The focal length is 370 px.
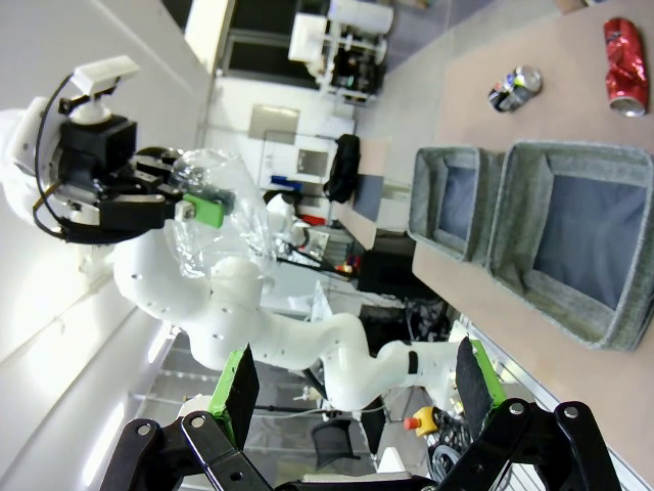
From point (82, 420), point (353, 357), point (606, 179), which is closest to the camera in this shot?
point (606, 179)

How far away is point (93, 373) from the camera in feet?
8.423

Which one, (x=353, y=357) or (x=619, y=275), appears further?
(x=353, y=357)

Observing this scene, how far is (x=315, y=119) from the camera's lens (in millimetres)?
5572

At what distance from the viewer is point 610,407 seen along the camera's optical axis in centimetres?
34.3

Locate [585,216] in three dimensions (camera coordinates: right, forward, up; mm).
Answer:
(361, 437, 51)

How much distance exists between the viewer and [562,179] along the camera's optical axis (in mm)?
486

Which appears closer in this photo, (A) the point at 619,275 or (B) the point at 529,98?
(A) the point at 619,275

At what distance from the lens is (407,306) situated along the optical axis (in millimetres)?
3007

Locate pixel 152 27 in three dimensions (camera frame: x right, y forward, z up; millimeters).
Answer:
(-1724, 2983, 2245)

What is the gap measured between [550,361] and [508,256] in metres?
0.183

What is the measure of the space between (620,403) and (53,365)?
2708 millimetres

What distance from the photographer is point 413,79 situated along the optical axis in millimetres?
3608

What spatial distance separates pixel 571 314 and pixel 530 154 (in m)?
0.252

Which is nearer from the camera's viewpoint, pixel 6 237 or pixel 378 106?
pixel 6 237

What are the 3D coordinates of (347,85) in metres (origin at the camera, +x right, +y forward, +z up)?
(0.306, 4.947, 2.358)

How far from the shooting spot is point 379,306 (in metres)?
3.083

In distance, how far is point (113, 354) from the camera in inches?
118.64

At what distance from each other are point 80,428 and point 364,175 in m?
2.781

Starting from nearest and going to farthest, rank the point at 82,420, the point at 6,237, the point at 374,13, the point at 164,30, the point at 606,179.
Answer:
the point at 606,179
the point at 6,237
the point at 82,420
the point at 164,30
the point at 374,13

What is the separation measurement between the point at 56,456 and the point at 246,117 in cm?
505.8

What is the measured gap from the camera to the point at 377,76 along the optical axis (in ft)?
16.050

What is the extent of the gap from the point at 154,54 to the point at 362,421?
388.2cm
